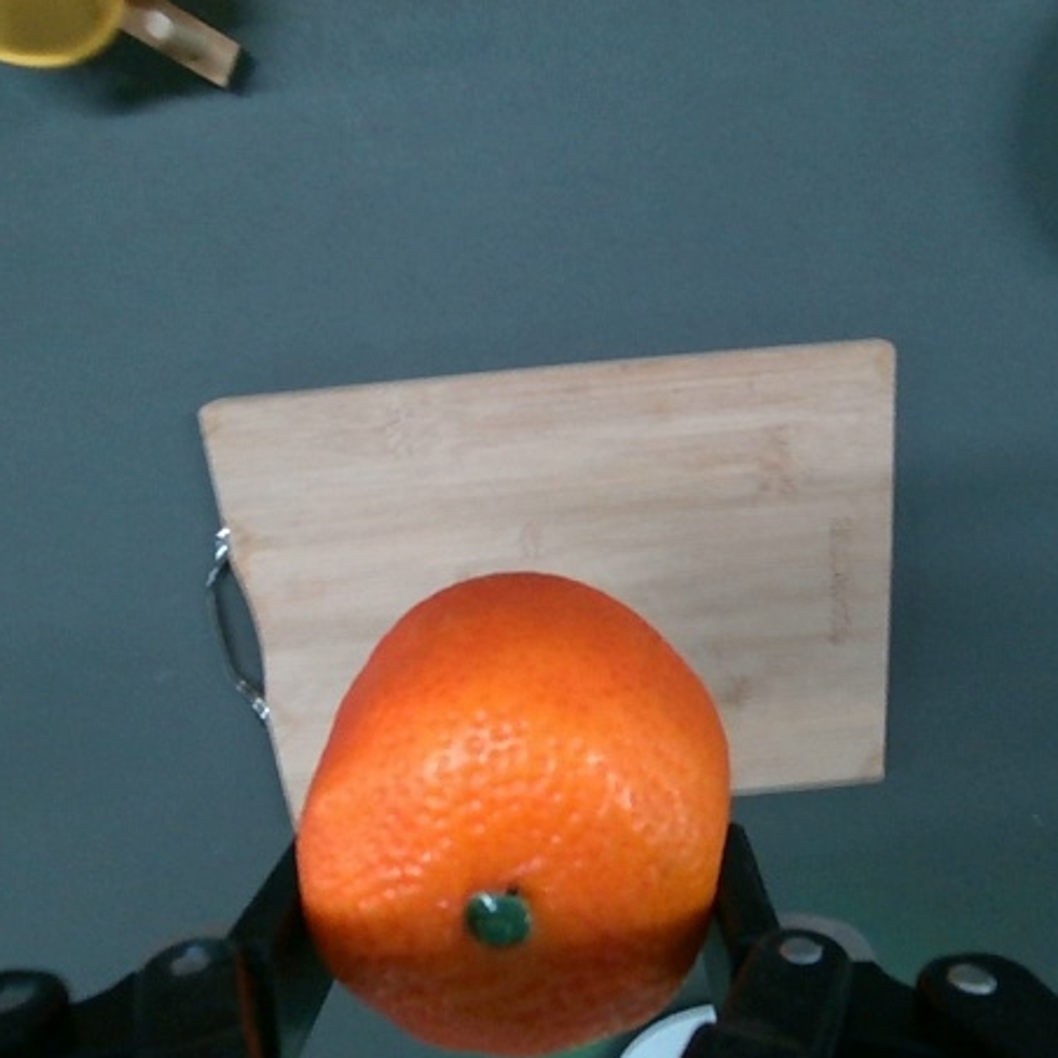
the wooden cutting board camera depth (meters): 0.449
